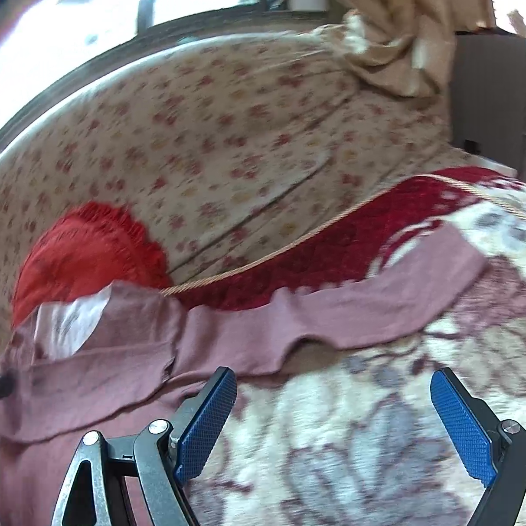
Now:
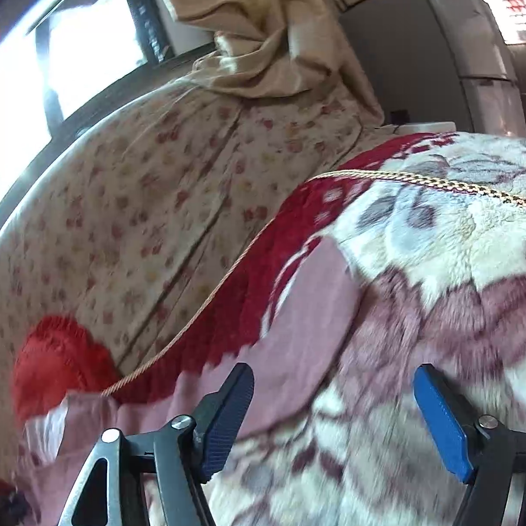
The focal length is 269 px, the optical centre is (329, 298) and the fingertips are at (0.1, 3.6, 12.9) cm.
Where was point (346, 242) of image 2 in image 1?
[466, 231]
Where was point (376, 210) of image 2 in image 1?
[488, 219]
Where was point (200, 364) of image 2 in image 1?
[293, 286]
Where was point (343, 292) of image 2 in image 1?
[468, 260]
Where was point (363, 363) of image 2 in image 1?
[479, 303]
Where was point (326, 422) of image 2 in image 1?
[440, 340]
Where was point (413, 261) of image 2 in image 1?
[516, 256]
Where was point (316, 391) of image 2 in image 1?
[432, 319]
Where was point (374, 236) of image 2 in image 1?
[488, 234]
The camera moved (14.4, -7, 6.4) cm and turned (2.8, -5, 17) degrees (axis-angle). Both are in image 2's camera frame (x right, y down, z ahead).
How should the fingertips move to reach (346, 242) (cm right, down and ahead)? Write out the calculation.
Match in image 1: (466, 231)
Lens distortion: too large to triangulate
Estimated depth ~ 20.7 cm
Right of the camera = (x - centre x) * depth / focal length = (346 - 329) * 20.7 / 269 = 1.3 cm
Down from the camera = (y - centre y) * depth / focal length = (242 - 298) * 20.7 / 269 = -4.3 cm
Offset = (right, down, depth) - fingertips = (1.3, -4.3, 20.7) - (0.1, 3.6, 12.9) = (1.2, -7.9, 7.8) cm
Between the fingers? no
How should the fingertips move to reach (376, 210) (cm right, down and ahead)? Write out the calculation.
Match in image 1: (488, 219)
Lens distortion: too large to triangulate
Estimated depth ~ 19.9 cm
Right of the camera ~ 3.6 cm
Down from the camera ~ -6.9 cm
Offset = (right, down, depth) - fingertips = (3.6, -6.9, 19.9) - (0.1, 3.6, 12.9) = (3.5, -10.5, 7.0) cm
Between the fingers? no
